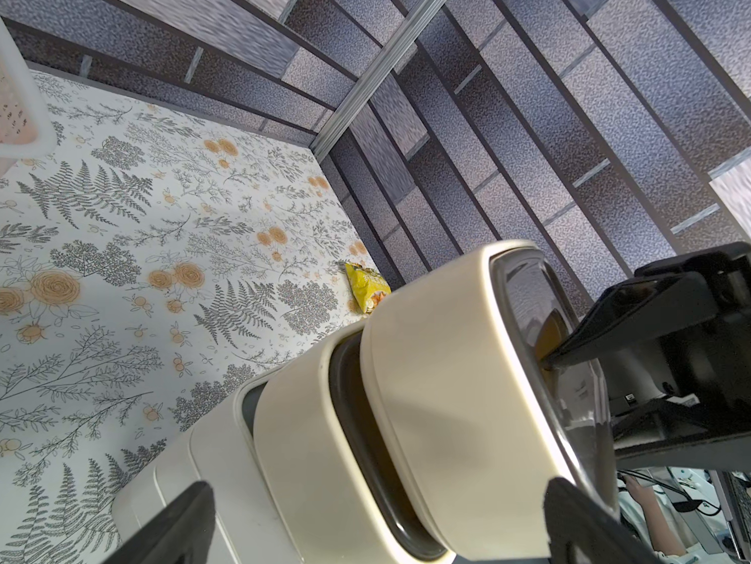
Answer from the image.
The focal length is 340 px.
1. Gripper needs to go left or right to reach the floral table cover near (96, 293)?
[1] right
[2] left
[2]
2. The floral table cover near (96, 293) — how far ahead of the fingertips along the approach axis?
[1] 29 centimetres
[2] 12 centimetres
[3] 8 centimetres
[4] 19 centimetres
[1]
